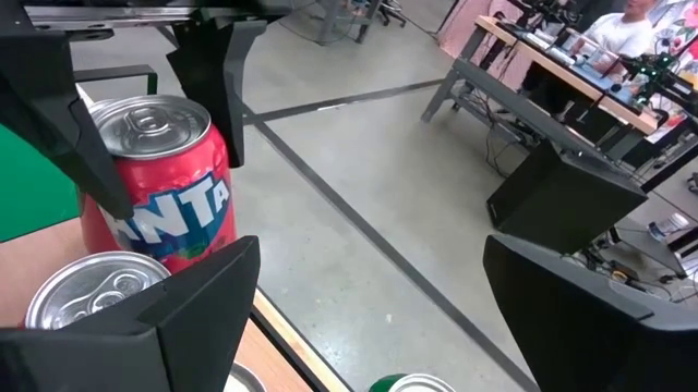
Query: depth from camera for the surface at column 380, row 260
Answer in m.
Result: 1.60
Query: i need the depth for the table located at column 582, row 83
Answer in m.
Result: 2.05
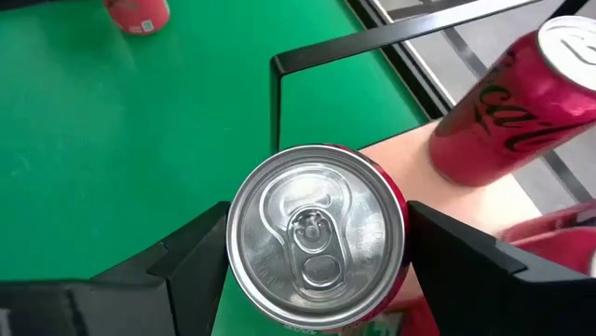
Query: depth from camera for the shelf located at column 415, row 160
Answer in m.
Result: 0.26
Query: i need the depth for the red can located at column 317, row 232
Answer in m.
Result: 0.09
